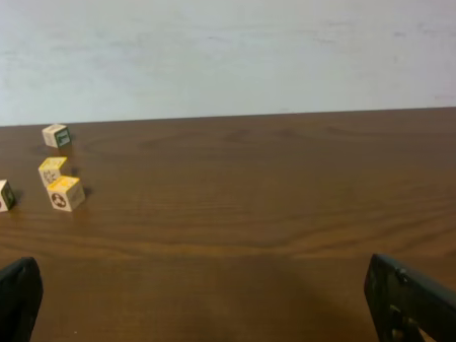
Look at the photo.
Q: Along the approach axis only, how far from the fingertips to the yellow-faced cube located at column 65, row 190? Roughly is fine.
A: roughly 0.27 meters
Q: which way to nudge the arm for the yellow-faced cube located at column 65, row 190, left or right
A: left
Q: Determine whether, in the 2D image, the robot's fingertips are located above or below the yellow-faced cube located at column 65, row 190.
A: below
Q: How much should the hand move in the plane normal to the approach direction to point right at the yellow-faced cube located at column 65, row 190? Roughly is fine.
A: left: 0.16 meters; down: 0.12 meters
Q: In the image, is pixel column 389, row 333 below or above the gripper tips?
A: below
